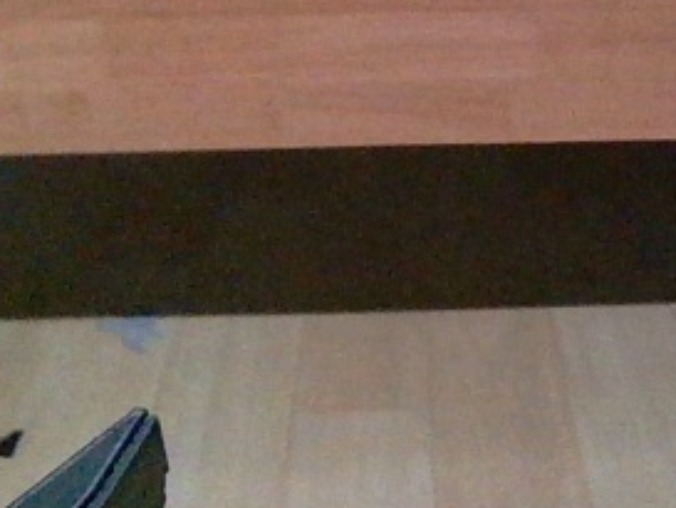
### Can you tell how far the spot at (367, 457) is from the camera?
around 89.4 cm

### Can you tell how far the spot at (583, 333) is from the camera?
around 100.2 cm

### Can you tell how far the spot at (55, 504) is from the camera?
around 8.8 cm

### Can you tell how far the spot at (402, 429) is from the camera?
around 91.9 cm

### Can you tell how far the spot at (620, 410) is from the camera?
around 90.8 cm

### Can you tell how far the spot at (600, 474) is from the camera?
around 84.8 cm

